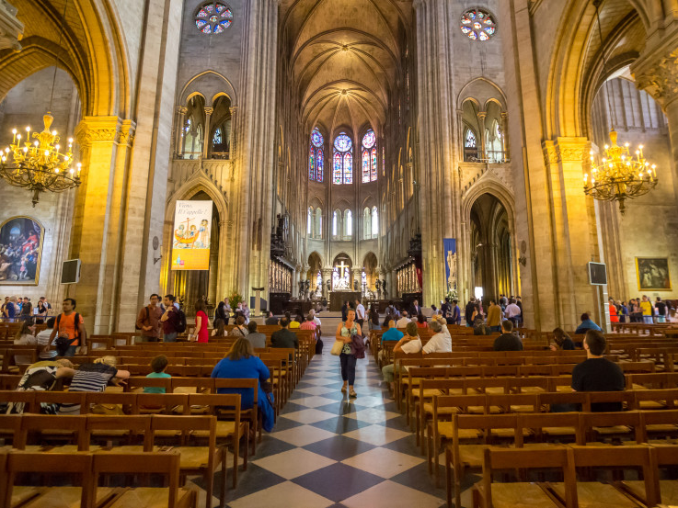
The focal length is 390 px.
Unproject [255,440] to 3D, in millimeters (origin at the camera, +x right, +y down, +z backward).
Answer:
(-760, 1713, -3592)

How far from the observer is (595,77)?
10.7 meters

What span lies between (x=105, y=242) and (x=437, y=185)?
14415 millimetres

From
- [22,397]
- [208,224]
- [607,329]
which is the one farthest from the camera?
[208,224]

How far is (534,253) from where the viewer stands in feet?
30.4

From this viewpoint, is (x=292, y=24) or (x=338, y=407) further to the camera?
(x=292, y=24)

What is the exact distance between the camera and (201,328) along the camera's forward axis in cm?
733

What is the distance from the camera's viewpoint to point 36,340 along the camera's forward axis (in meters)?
5.68

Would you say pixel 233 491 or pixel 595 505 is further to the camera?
pixel 233 491

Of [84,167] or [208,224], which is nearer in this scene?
[84,167]

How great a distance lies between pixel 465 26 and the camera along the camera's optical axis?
20245 millimetres

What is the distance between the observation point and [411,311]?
14495 mm

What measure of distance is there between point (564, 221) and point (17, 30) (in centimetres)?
1009

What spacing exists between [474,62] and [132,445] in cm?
2193

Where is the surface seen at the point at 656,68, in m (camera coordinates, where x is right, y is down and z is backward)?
(4.40, -2.57, -5.19)

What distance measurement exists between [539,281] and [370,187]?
32.9m

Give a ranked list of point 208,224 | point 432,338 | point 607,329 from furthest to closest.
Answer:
point 208,224, point 607,329, point 432,338

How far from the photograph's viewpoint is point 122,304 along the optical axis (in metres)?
8.87

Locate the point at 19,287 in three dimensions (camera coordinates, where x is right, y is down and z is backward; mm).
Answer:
(-13241, 1375, -16686)

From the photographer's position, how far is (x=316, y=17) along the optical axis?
28.5 meters

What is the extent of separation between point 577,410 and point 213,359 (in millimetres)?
3915

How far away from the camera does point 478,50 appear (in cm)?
1978

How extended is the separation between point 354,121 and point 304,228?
1384 centimetres
